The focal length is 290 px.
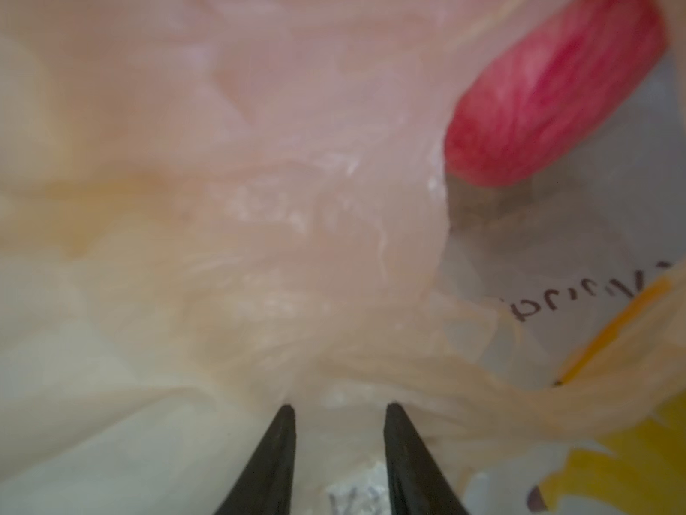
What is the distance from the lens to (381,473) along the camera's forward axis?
0.453 feet

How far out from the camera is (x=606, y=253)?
112 millimetres

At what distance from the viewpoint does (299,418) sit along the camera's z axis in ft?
0.480

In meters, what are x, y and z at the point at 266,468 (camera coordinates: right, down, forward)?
(-0.018, 0.046, 0.068)

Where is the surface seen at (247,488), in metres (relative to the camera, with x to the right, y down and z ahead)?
(-0.021, 0.047, 0.063)

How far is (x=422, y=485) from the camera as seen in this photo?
0.063 metres

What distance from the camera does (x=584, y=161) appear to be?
0.106 meters

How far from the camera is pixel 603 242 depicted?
112mm

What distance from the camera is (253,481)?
6.4cm

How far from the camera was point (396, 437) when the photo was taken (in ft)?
0.259
